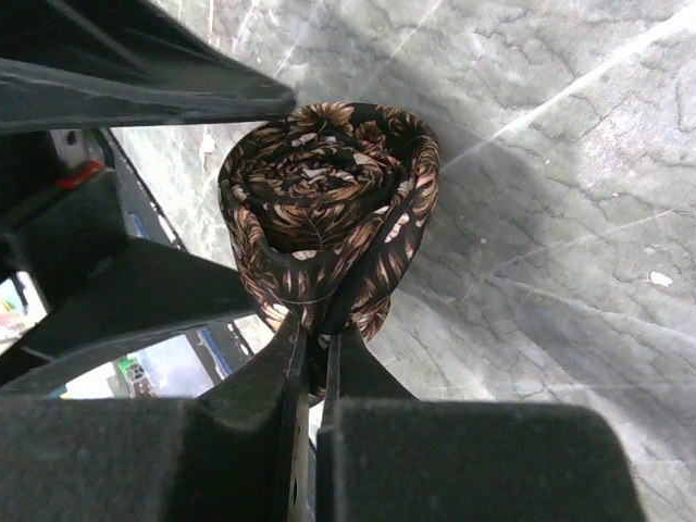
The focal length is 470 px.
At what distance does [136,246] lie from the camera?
0.214 metres

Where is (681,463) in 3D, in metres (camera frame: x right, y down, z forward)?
(0.086, 0.052, 0.121)

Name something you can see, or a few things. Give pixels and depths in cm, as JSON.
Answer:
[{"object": "coil", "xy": [330, 208], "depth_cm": 12.8}]

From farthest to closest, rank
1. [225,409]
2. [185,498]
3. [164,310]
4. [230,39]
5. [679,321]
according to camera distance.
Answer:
[230,39] > [164,310] > [679,321] > [225,409] > [185,498]

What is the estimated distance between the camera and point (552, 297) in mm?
134

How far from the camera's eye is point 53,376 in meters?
0.175

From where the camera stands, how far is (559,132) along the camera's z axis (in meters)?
0.116

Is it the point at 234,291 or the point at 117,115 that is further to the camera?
the point at 234,291

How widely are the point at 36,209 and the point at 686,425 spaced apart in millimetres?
213

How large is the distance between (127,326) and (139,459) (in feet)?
0.553

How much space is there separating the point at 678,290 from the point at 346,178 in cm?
8.8

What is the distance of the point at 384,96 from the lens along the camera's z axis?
15.6 cm

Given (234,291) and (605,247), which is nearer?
(605,247)

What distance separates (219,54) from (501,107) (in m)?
0.084

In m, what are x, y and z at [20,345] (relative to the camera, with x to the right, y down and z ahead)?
(-0.121, 0.031, 0.171)

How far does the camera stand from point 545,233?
0.421 ft

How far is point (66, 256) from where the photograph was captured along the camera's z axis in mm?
186

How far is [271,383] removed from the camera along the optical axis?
8.5 cm
